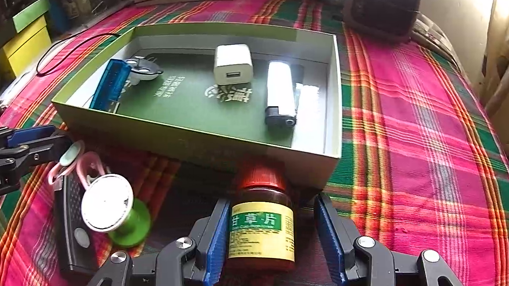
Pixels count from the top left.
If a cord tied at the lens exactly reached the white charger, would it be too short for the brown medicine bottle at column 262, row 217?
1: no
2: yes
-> 1
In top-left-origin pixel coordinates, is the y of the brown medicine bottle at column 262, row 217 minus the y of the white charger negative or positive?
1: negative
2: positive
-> 2
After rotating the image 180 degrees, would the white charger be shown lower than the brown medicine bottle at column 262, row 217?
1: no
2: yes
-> 2
